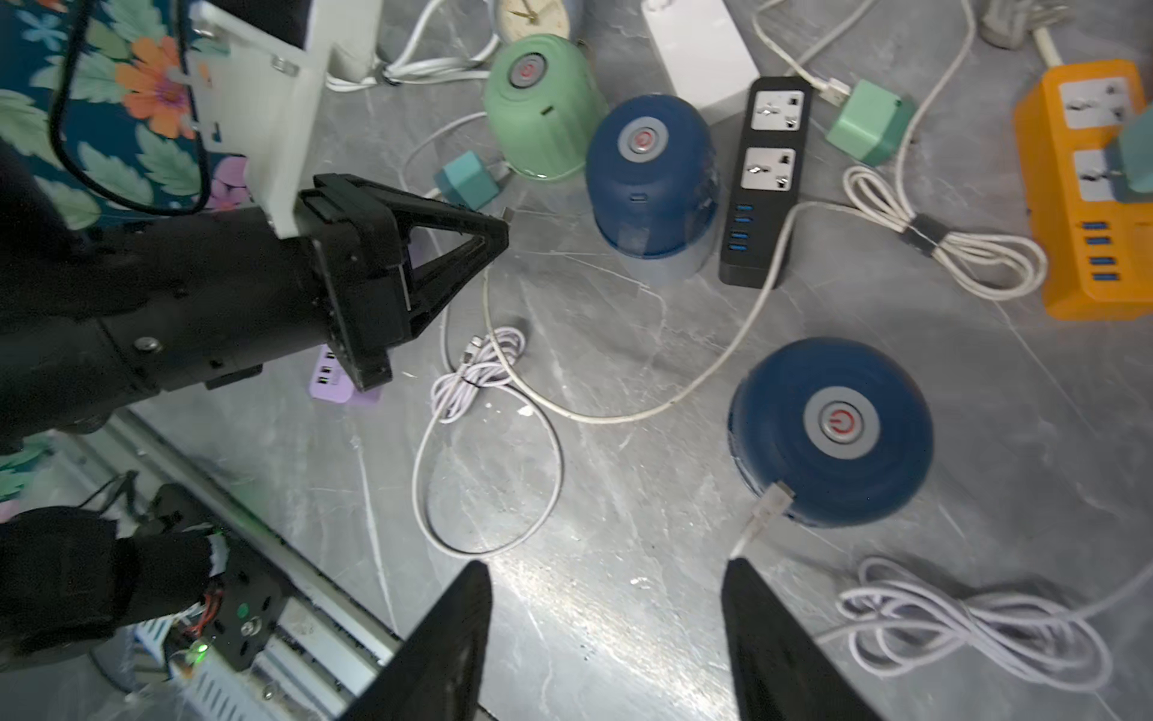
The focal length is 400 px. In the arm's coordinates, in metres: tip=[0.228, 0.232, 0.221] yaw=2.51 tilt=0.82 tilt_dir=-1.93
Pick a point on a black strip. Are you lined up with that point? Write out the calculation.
Black strip: at (763, 182)
Going straight down, the gripper lands at: (677, 522)
Offset right in the picture ≈ 0.078 m
Offset up in the picture ≈ 0.224 m
Picture right, in the arm's axes = (cos(yaw), sin(yaw)) = (cos(2.51), sin(2.51)) = (-0.807, 0.590)
Picture up, in the arm's axes = (-sin(yaw), cos(yaw)) = (-0.590, -0.807)
Move = offset right × picture right + offset up × picture up = 0.078 × (-0.807, 0.590) + 0.224 × (-0.590, -0.807) = (-0.195, -0.135) m
Goal = tip + move = (0.228, 0.232) + (-0.195, -0.135) = (0.033, 0.097) m
Length of the move = √((-0.195)² + (-0.135)²) = 0.237 m
Lined up (within 0.02 m)? 0.237 ≥ 0.02, so no
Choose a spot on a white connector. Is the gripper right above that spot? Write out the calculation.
White connector: at (771, 503)
Going straight down, the gripper lands at: (677, 522)
Offset right in the picture ≈ 0.051 m
Offset up in the picture ≈ 0.015 m
Picture right, in the arm's axes = (cos(yaw), sin(yaw)) = (cos(2.51), sin(2.51)) = (-0.807, 0.590)
Picture up, in the arm's axes = (-sin(yaw), cos(yaw)) = (-0.590, -0.807)
Move = offset right × picture right + offset up × picture up = 0.051 × (-0.807, 0.590) + 0.015 × (-0.590, -0.807) = (-0.050, 0.018) m
Goal = tip + move = (0.228, 0.232) + (-0.050, 0.018) = (0.178, 0.250) m
Length of the move = √((-0.050)² + 0.018²) = 0.053 m
Lined up (within 0.02 m)? 0.053 ≥ 0.02, so no
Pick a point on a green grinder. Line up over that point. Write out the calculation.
Green grinder: at (546, 106)
Going straight down, the gripper lands at: (677, 522)
Offset right in the picture ≈ -0.062 m
Offset up in the picture ≈ 0.246 m
Picture right, in the arm's axes = (cos(yaw), sin(yaw)) = (cos(2.51), sin(2.51)) = (-0.807, 0.590)
Picture up, in the arm's axes = (-sin(yaw), cos(yaw)) = (-0.590, -0.807)
Move = offset right × picture right + offset up × picture up = -0.062 × (-0.807, 0.590) + 0.246 × (-0.590, -0.807) = (-0.095, -0.235) m
Goal = tip + move = (0.228, 0.232) + (-0.095, -0.235) = (0.133, -0.003) m
Length of the move = √((-0.095)² + (-0.235)²) = 0.253 m
Lined up to begin with (within 0.02 m)? 0.253 ≥ 0.02, so no
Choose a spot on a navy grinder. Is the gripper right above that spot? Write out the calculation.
Navy grinder: at (650, 174)
Going straight down, the gripper lands at: (677, 522)
Offset right in the picture ≈ 0.004 m
Offset up in the picture ≈ 0.180 m
Picture right, in the arm's axes = (cos(yaw), sin(yaw)) = (cos(2.51), sin(2.51)) = (-0.807, 0.590)
Picture up, in the arm's axes = (-sin(yaw), cos(yaw)) = (-0.590, -0.807)
Move = offset right × picture right + offset up × picture up = 0.004 × (-0.807, 0.590) + 0.180 × (-0.590, -0.807) = (-0.109, -0.143) m
Goal = tip + move = (0.228, 0.232) + (-0.109, -0.143) = (0.119, 0.089) m
Length of the move = √((-0.109)² + (-0.143)²) = 0.180 m
Lined up (within 0.02 m)? 0.180 ≥ 0.02, so no
